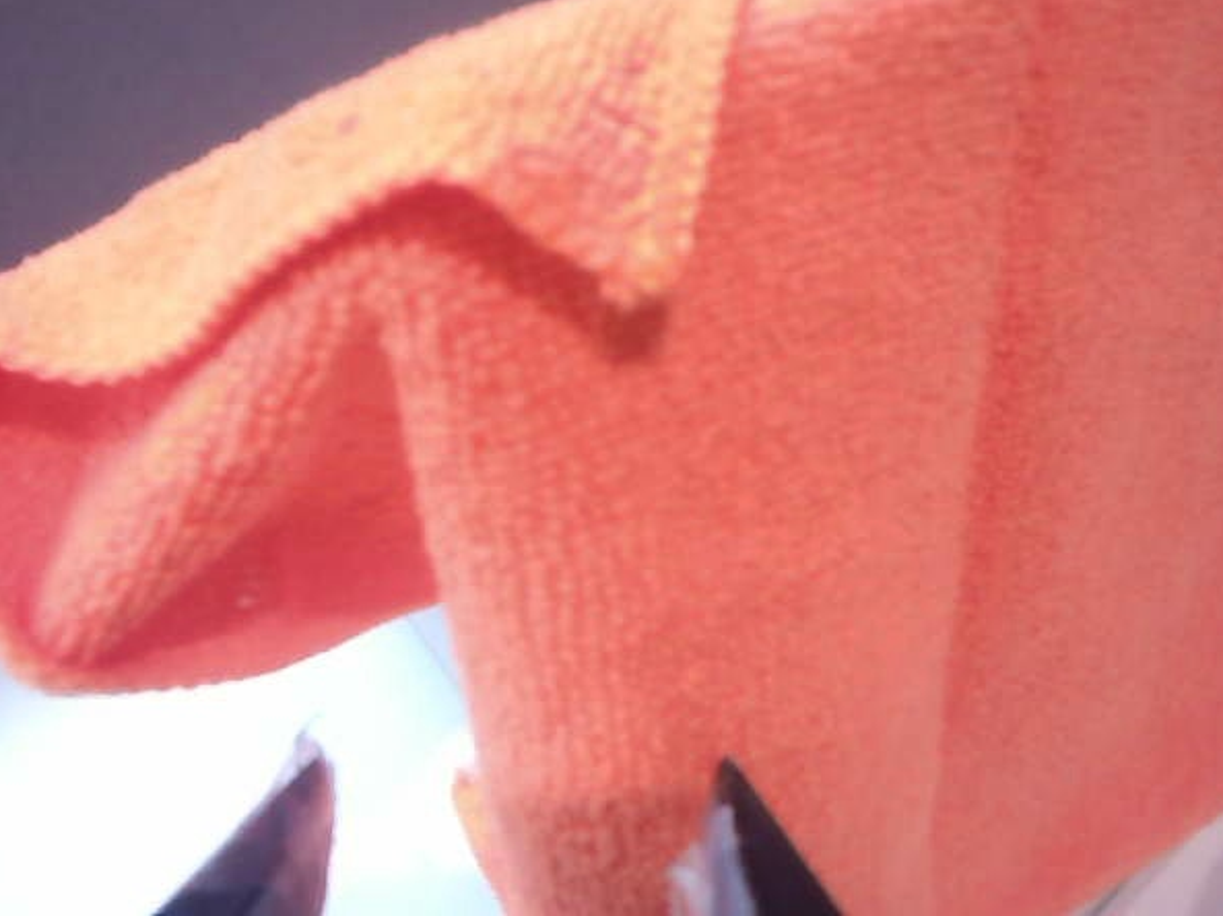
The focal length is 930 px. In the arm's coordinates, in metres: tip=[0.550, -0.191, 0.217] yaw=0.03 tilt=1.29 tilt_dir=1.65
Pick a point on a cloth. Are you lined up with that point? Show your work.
Cloth: at (755, 442)
Where the gripper would land, going straight down: (515, 798)
Gap right in the image ~ 0.027 m
Gap up in the image ~ 0.026 m
Image right, in the arm's axes = (cos(yaw), sin(yaw)) = (cos(0.03), sin(0.03)) = (1.000, 0.030)
Image up, in the arm's axes = (-sin(yaw), cos(yaw)) = (-0.030, 1.000)
Move = gap right * image right + gap up * image up = 0.027 * (1.000, 0.030) + 0.026 * (-0.030, 1.000) = (0.026, 0.027) m
Goal = tip + move = (0.550, -0.191) + (0.026, 0.027) = (0.576, -0.164) m
Length of the move = sqrt(0.026**2 + 0.027**2) = 0.037 m
Lined up (within 0.02 m)? 0.037 >= 0.02, so no
